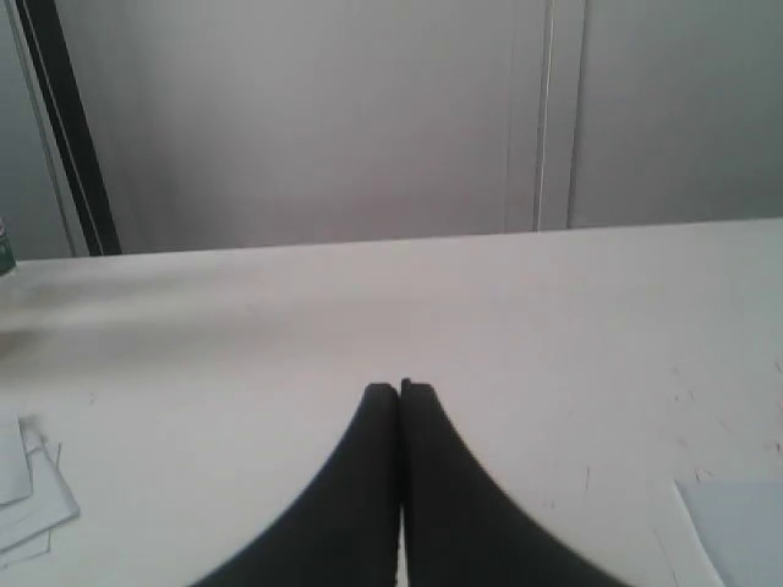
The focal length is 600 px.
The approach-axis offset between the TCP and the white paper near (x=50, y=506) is 201 millimeters.
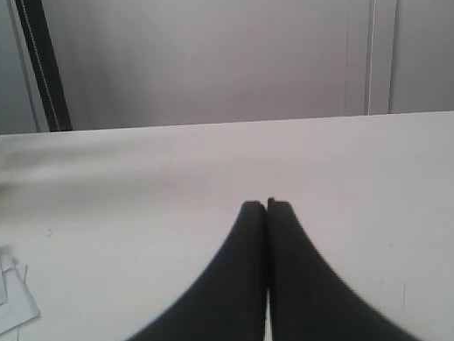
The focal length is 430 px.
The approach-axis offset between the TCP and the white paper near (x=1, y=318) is 186 millimeters.
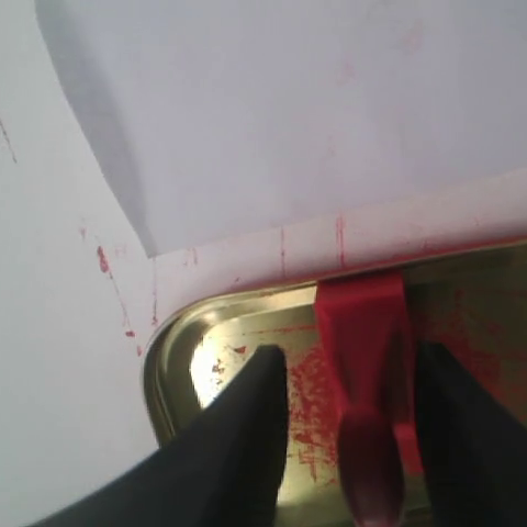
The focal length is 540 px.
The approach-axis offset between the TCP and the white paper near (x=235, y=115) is 32 millimeters.
